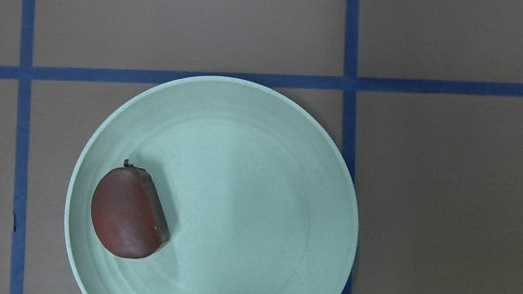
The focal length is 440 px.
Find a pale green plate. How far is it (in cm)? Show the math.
Location: (251, 177)
Opposite edges: (65, 223), (356, 223)
Span in the image = 356 − 65 = 291 px
Actual span ≈ 20.0 cm
Depth = focal length × actual span ÷ span in the image = 440 × 20.0 ÷ 291 = 30.2 cm
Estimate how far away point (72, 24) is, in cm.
32.5
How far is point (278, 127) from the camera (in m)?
0.312
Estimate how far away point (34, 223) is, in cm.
32.5
